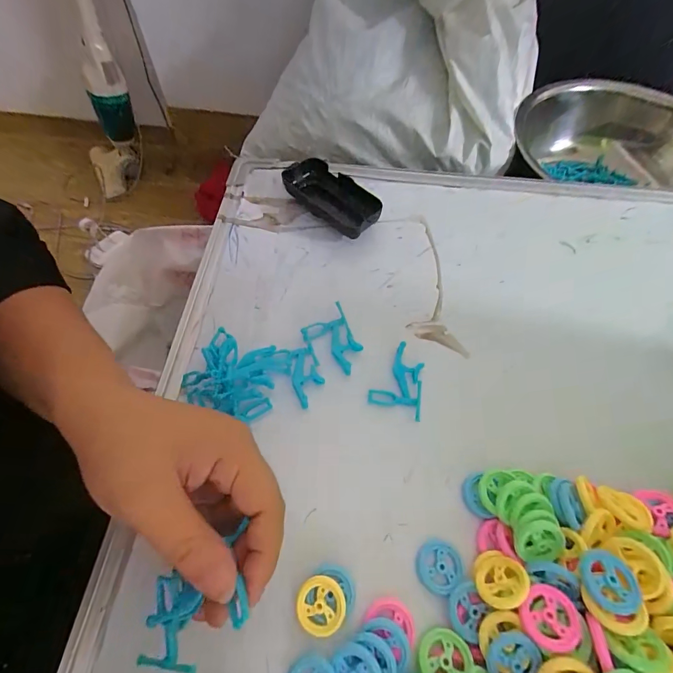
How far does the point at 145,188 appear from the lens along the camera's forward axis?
1254mm

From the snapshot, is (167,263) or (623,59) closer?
(167,263)

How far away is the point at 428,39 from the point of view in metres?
0.644

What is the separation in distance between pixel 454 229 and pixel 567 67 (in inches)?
26.95

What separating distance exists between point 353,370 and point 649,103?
0.859 metres

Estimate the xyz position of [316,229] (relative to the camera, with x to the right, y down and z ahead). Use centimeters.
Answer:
(-2.1, -11.2, 38.4)

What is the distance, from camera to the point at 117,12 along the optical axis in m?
0.883

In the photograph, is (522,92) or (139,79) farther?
(139,79)

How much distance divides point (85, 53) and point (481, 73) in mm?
1019

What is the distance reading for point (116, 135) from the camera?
1.145 meters

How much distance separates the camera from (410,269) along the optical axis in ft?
1.191

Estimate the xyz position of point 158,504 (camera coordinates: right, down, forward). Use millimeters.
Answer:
(-85, 80, 175)

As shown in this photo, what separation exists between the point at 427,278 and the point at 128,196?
1.278 meters

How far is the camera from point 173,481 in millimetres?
180

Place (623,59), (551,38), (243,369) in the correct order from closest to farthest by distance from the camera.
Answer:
1. (243,369)
2. (551,38)
3. (623,59)

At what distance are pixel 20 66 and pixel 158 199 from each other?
0.474 meters

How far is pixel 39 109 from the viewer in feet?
3.730

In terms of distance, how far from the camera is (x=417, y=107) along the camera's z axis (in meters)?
0.671

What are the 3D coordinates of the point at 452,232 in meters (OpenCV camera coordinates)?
(0.120, -0.107, 0.381)

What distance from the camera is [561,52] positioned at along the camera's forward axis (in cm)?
72.4

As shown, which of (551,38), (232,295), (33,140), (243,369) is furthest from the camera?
(33,140)

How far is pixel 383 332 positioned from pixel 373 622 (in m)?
0.204

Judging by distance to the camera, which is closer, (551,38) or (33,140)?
(551,38)
